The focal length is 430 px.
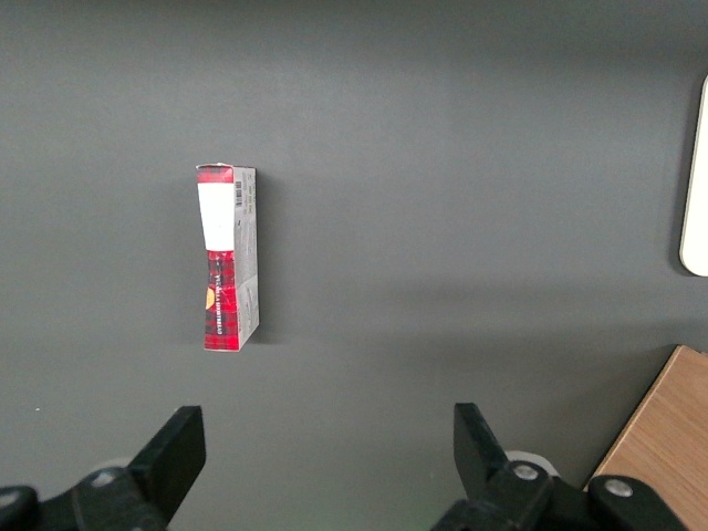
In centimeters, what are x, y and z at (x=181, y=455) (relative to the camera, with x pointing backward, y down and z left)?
(-12.2, 5.3, 5.0)

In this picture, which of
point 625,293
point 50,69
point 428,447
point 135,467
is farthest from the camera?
point 428,447

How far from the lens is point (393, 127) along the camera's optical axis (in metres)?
0.512

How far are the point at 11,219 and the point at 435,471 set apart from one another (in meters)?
0.659

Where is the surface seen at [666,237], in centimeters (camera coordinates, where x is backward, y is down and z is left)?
(-54.3, -4.3, -39.4)

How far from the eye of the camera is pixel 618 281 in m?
0.556

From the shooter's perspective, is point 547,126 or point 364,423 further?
point 364,423

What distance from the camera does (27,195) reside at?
529 millimetres

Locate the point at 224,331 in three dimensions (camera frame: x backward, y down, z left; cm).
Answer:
(-48.8, 6.8, 15.1)

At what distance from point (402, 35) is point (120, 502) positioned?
1.718 ft

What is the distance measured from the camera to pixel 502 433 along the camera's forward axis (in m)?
0.640

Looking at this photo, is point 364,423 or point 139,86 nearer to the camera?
point 139,86

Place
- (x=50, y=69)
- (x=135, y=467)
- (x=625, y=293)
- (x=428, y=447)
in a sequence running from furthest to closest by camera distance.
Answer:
(x=428, y=447), (x=625, y=293), (x=50, y=69), (x=135, y=467)

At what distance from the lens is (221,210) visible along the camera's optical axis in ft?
1.444

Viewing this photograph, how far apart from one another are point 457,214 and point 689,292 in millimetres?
329

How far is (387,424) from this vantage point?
602 mm

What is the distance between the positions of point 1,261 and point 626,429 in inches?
31.21

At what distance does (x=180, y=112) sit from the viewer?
50.7 centimetres

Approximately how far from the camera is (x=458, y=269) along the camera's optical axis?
1.812 ft

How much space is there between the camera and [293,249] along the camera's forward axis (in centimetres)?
54.6

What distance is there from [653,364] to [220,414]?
59.9 cm

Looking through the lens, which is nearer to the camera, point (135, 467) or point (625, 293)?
point (135, 467)

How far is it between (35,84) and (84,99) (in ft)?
0.187
